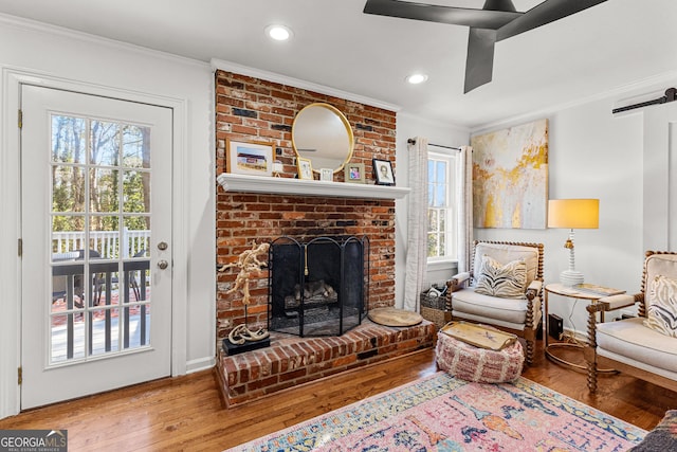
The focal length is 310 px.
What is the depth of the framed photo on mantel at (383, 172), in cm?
332.2
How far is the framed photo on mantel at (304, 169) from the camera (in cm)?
282.3
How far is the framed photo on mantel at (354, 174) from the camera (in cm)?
309.8
